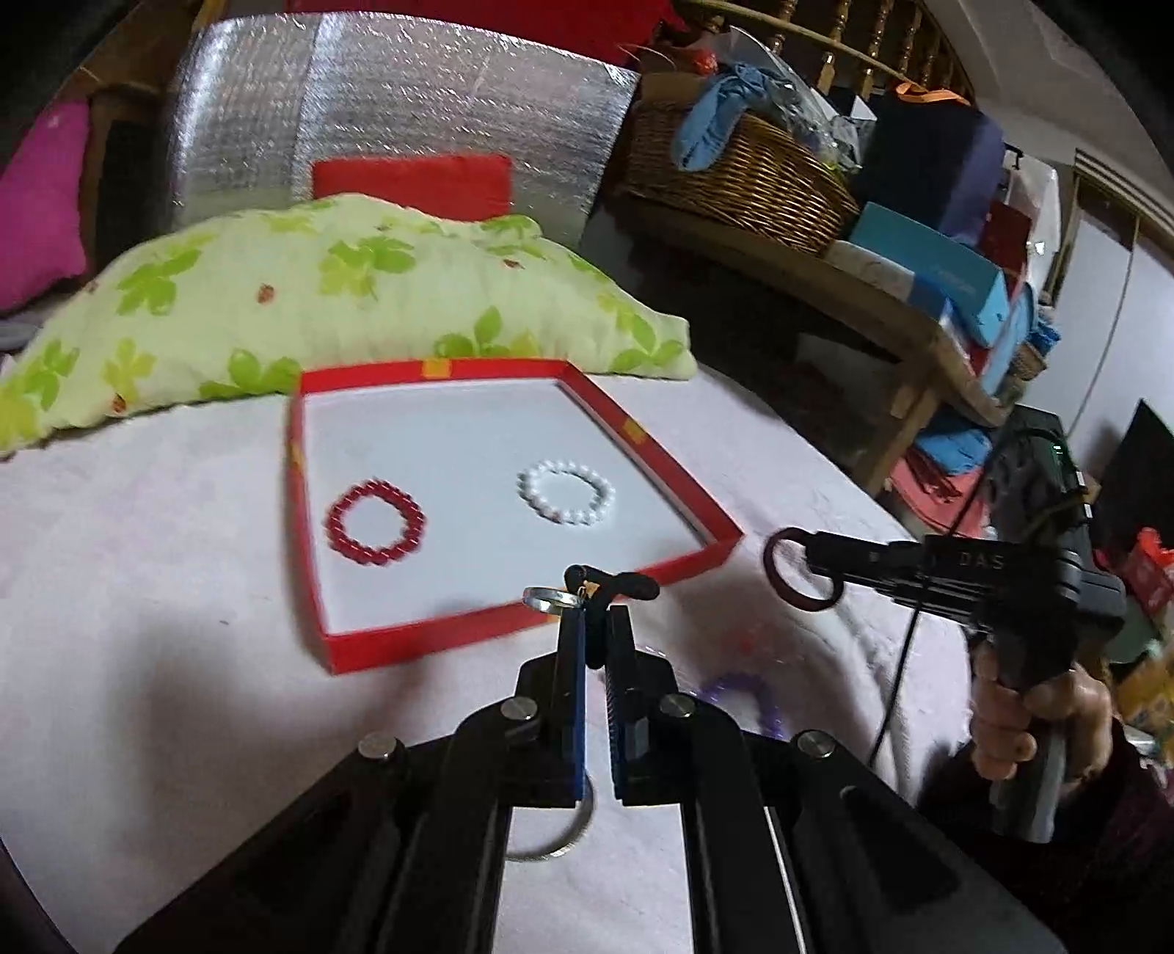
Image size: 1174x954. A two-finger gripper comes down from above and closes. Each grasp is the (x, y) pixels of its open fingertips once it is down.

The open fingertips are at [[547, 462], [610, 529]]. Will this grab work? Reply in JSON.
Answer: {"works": true}

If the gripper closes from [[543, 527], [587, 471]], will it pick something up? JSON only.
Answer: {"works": true}

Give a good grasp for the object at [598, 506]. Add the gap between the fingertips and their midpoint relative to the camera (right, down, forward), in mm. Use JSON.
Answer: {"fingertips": [[508, 473], [621, 516]], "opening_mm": 87, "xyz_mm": [-15, -6, 321]}

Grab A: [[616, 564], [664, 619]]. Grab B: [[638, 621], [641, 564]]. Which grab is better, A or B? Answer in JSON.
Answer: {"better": "A", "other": "off_balance"}

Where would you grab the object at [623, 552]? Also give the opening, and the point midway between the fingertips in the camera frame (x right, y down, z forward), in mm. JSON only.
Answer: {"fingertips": [[278, 484], [321, 478]], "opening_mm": 29, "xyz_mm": [-180, -14, 242]}

